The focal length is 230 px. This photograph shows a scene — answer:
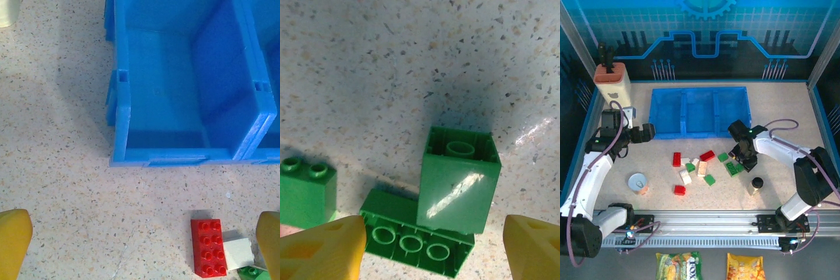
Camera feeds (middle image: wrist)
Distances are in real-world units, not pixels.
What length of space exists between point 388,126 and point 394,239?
0.234ft

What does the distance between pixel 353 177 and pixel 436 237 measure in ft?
0.198

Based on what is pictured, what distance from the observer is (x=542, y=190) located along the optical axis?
125 millimetres

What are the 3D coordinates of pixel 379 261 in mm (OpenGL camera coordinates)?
(-29, -90, -168)

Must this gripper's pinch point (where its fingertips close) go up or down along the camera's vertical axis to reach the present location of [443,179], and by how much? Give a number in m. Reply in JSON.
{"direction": "up", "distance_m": 0.019}

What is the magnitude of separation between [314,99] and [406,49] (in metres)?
0.056

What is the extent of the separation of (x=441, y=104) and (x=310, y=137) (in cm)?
7.7

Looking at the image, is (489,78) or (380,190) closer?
(489,78)

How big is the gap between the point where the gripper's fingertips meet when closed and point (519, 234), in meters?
0.033

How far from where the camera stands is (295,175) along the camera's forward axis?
0.128 metres

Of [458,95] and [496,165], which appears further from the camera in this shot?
[458,95]

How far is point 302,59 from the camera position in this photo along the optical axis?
0.114 m

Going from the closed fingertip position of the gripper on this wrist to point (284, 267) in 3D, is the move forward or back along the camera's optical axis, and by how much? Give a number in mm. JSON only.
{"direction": "back", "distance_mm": 34}

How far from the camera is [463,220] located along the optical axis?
0.102 meters

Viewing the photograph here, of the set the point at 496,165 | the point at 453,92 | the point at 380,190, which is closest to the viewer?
the point at 496,165

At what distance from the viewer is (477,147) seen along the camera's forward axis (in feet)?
0.380

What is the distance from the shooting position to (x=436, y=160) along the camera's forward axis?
0.091 m

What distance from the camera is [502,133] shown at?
0.115 metres

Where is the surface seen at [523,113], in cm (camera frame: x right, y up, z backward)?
(5.1, 1.3, -11.0)

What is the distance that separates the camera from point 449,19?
9.8 centimetres

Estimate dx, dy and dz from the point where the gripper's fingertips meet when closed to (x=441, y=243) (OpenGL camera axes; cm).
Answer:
(0.6, -2.1, -3.1)

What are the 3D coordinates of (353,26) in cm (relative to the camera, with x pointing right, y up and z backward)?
(-3.0, 5.1, -10.5)

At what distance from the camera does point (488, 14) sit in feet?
0.311

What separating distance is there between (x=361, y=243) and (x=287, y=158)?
7.4 cm

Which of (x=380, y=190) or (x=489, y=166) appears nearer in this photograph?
(x=489, y=166)

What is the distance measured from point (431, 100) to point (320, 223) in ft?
0.322

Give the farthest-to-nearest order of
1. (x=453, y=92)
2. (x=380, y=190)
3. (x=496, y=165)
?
(x=380, y=190) > (x=453, y=92) > (x=496, y=165)
